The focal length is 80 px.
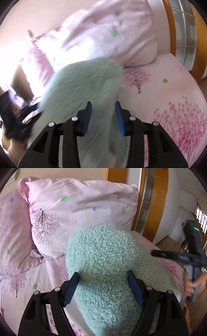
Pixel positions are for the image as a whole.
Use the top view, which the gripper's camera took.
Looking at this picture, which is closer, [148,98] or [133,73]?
[148,98]

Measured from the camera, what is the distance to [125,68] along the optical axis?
34.7 cm

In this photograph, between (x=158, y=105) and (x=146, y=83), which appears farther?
(x=146, y=83)

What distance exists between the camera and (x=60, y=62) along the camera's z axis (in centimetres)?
37.1

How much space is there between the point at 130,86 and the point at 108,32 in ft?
0.709

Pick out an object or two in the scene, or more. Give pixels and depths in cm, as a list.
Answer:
- pink tree-print sheet (161, 90): 21.4 cm

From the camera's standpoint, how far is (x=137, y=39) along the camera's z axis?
0.802 ft

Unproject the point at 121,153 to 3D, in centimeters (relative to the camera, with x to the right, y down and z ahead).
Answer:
(3.8, 14.3, 12.1)

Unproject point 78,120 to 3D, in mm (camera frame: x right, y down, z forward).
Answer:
(-26, 36, 75)

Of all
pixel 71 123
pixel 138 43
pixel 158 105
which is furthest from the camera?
pixel 138 43

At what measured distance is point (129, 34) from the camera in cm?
23.9

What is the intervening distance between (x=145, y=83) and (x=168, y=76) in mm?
109

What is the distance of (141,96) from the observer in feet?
0.774

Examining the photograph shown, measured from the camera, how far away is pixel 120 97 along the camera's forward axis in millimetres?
260

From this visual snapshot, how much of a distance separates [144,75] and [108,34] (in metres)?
0.210

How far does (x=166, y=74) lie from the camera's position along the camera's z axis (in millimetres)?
241

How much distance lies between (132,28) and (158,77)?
0.218 meters

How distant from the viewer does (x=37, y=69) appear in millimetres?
403
